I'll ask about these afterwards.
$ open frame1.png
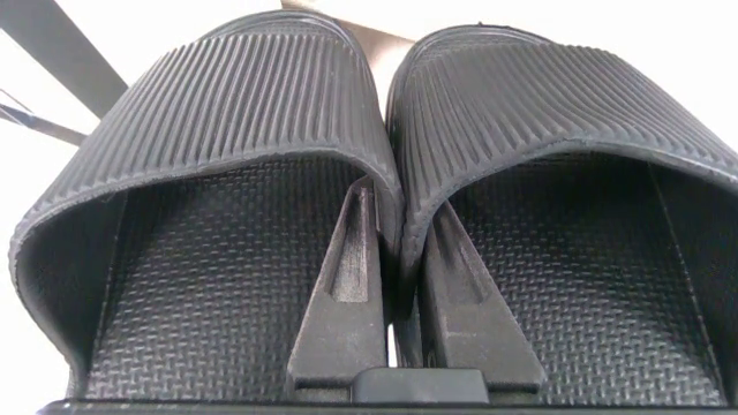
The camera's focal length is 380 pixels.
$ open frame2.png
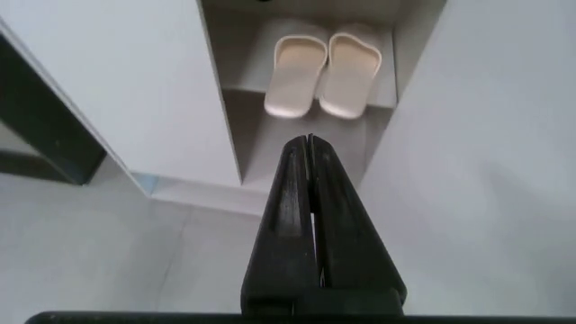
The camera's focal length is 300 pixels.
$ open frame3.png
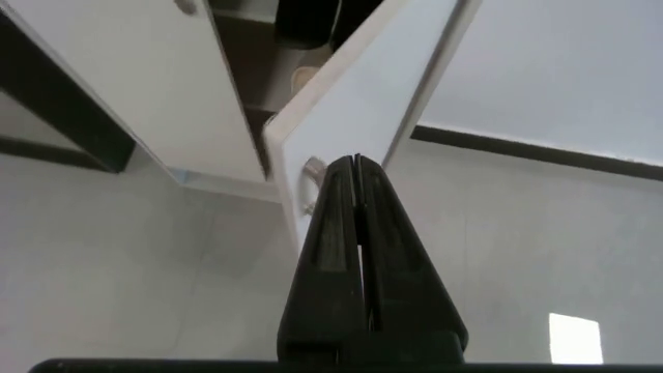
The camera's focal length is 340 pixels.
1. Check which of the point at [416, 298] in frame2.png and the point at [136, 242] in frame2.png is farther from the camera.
point at [136, 242] in frame2.png
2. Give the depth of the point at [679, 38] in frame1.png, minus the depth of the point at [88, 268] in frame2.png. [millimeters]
-263
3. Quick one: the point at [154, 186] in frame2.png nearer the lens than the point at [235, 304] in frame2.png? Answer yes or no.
no
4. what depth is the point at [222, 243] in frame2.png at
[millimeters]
735
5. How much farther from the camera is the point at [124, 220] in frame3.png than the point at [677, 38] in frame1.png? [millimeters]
491
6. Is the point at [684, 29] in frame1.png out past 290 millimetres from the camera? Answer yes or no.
yes
